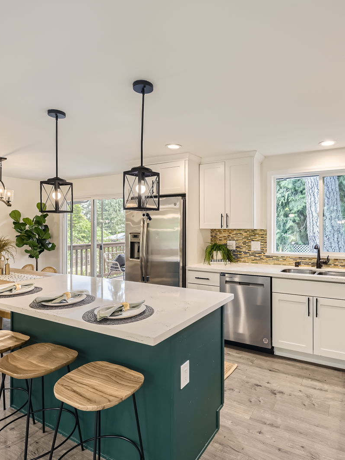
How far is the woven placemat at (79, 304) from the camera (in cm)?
178.1
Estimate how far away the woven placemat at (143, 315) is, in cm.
153.3
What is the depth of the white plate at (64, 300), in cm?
177.8
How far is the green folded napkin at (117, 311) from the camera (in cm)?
158.4
